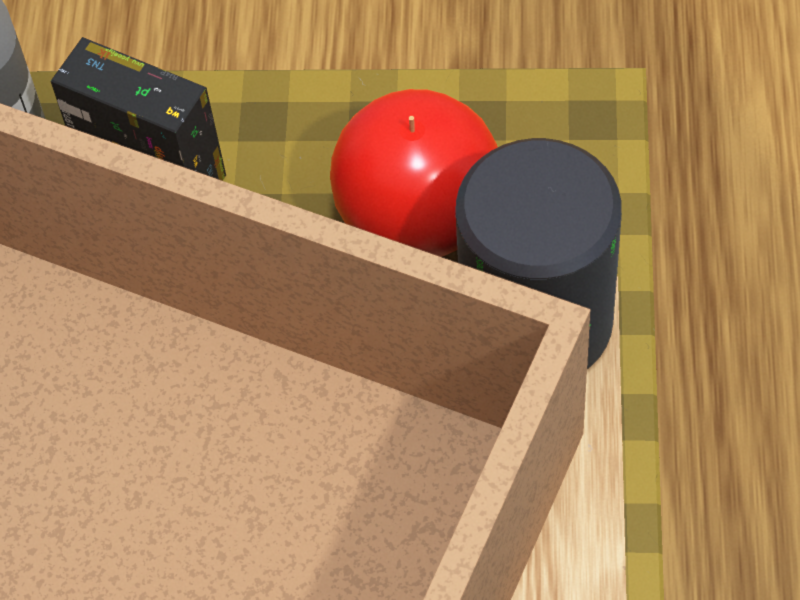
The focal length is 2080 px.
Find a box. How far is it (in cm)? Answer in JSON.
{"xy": [138, 107], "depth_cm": 100.2}
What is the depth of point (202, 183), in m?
0.929
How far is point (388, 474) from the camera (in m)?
0.982
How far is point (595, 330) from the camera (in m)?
0.975
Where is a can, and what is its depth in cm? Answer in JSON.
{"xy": [545, 226], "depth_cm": 92.0}
